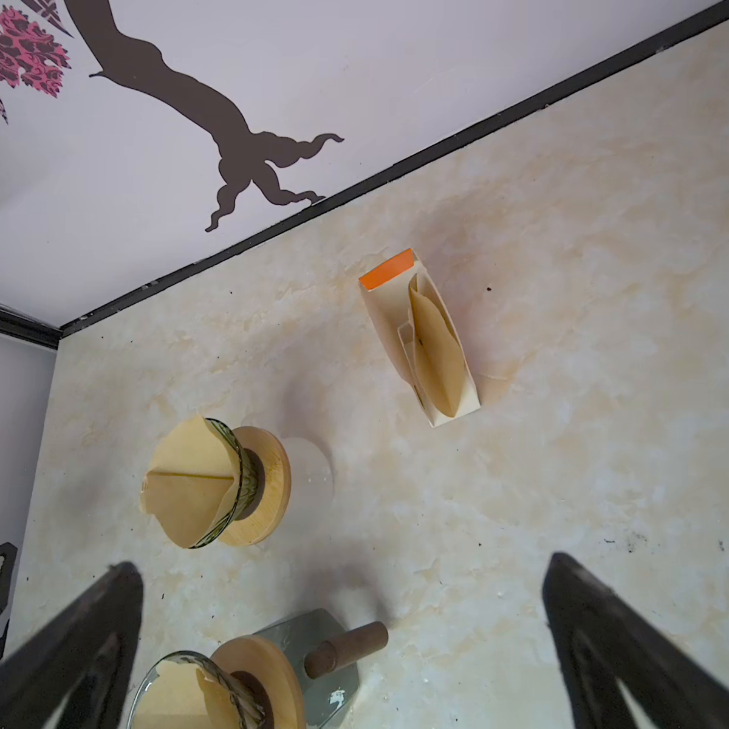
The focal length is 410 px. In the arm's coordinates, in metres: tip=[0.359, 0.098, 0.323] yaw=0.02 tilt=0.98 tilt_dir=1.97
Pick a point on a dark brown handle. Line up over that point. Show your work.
Dark brown handle: at (364, 641)
Going straight down, the gripper lands at: (515, 548)
Gap right in the picture ~ -0.120 m
Gap up in the picture ~ -0.064 m
Picture right, in the arm's axes = (cos(yaw), sin(yaw)) = (cos(0.02), sin(0.02)) = (1.000, 0.020)
Picture up, in the arm's axes = (-sin(yaw), cos(yaw)) = (-0.020, 1.000)
Move = gap right * picture right + gap up * picture up = -0.120 * (1.000, 0.020) + (-0.064) * (-0.020, 1.000) = (-0.119, -0.066) m
Target = tip + move = (0.359, 0.098) + (-0.119, -0.066) = (0.240, 0.032) m
Length of the move = sqrt((-0.119)**2 + (-0.066)**2) = 0.136 m
Lined up before moving (within 0.02 m)? 0.136 >= 0.02, so no
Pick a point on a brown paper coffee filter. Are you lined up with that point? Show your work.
Brown paper coffee filter: at (194, 474)
Going straight down, the gripper lands at: (515, 548)
Gap right in the picture ~ -0.245 m
Gap up in the picture ~ 0.059 m
Picture right, in the arm's axes = (cos(yaw), sin(yaw)) = (cos(0.02), sin(0.02)) = (1.000, 0.020)
Picture up, in the arm's axes = (-sin(yaw), cos(yaw)) = (-0.020, 1.000)
Move = gap right * picture right + gap up * picture up = -0.245 * (1.000, 0.020) + 0.059 * (-0.020, 1.000) = (-0.246, 0.054) m
Target = tip + move = (0.359, 0.098) + (-0.246, 0.054) = (0.113, 0.152) m
Length of the move = sqrt((-0.246)**2 + 0.054**2) = 0.252 m
Lined up (within 0.02 m)? 0.252 >= 0.02, so no
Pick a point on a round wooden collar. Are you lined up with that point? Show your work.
Round wooden collar: at (254, 527)
Going straight down, the gripper lands at: (515, 548)
Gap right in the picture ~ -0.200 m
Gap up in the picture ~ 0.017 m
Picture right, in the arm's axes = (cos(yaw), sin(yaw)) = (cos(0.02), sin(0.02)) = (1.000, 0.020)
Picture up, in the arm's axes = (-sin(yaw), cos(yaw)) = (-0.020, 1.000)
Move = gap right * picture right + gap up * picture up = -0.200 * (1.000, 0.020) + 0.017 * (-0.020, 1.000) = (-0.200, 0.013) m
Target = tip + move = (0.359, 0.098) + (-0.200, 0.013) = (0.159, 0.111) m
Length of the move = sqrt((-0.200)**2 + 0.013**2) = 0.200 m
Lined up (within 0.02 m)? 0.200 >= 0.02, so no
